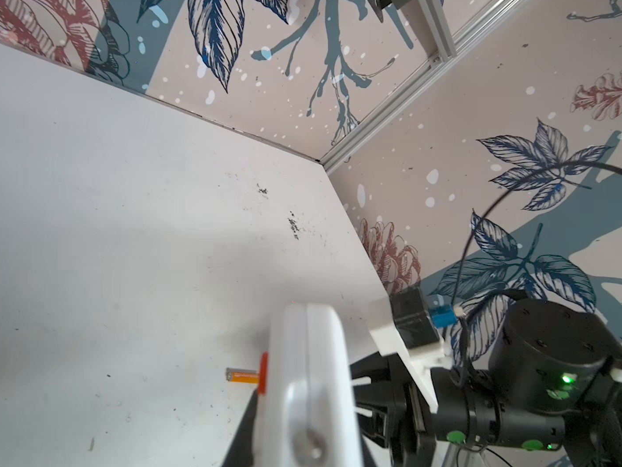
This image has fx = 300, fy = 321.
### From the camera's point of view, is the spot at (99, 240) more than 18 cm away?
yes

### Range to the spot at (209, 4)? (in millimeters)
441 mm

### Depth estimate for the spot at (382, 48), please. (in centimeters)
67.8 cm

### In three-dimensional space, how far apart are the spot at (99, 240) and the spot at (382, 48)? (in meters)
0.668 m

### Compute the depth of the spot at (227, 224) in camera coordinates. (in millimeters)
462 mm

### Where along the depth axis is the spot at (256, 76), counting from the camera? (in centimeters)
58.7 cm

